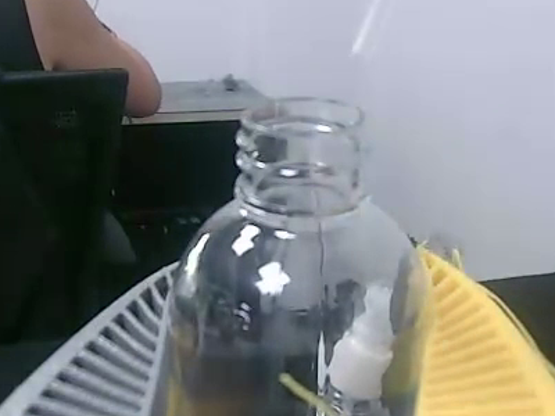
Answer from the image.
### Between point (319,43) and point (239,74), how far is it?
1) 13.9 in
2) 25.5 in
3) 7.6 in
1

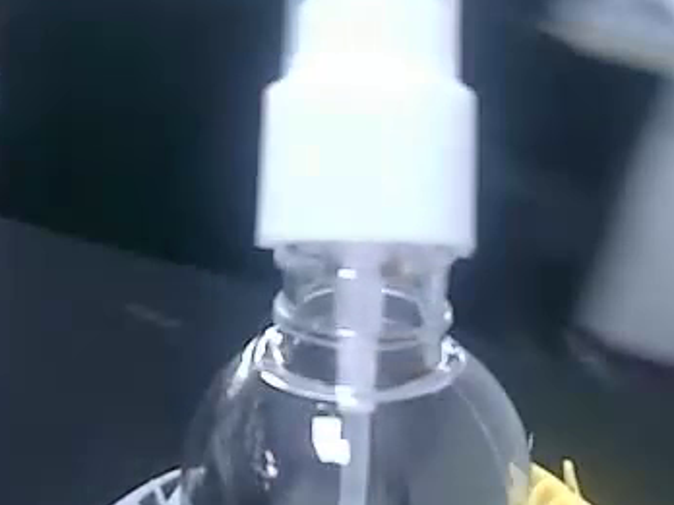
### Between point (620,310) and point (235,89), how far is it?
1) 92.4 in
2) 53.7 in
2

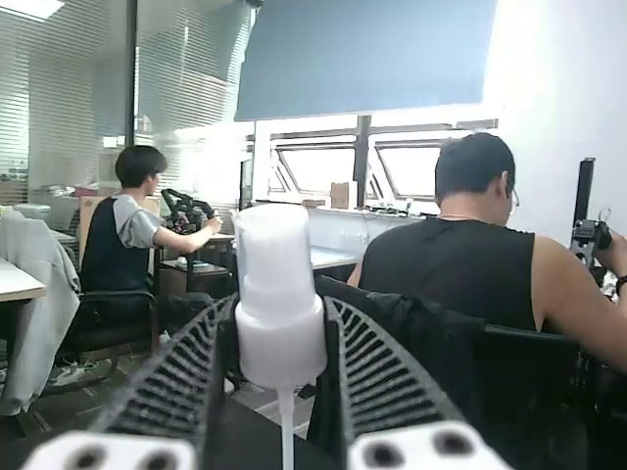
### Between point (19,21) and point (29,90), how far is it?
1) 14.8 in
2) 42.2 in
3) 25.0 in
1

